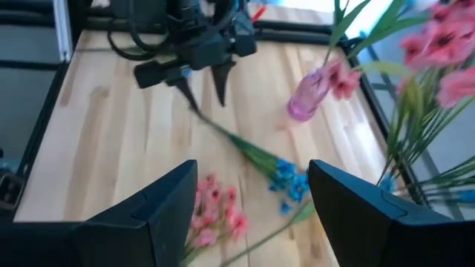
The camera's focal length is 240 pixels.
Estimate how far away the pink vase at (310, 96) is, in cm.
51.7
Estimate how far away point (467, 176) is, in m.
0.261
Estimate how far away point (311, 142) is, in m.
0.534
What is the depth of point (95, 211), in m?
0.393
